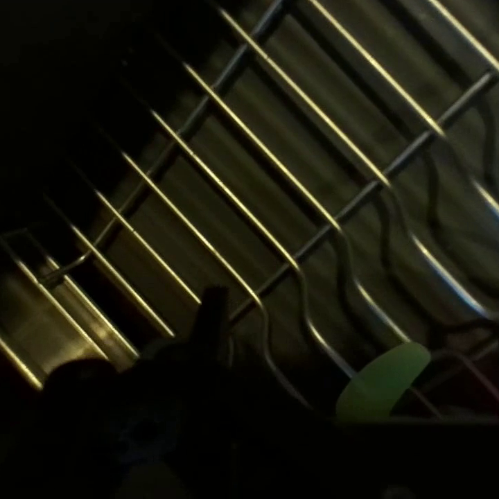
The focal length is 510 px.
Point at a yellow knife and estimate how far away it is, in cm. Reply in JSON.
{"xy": [382, 383], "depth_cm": 21.1}
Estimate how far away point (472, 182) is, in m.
0.23
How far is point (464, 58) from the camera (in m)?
0.21
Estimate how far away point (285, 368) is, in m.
0.30
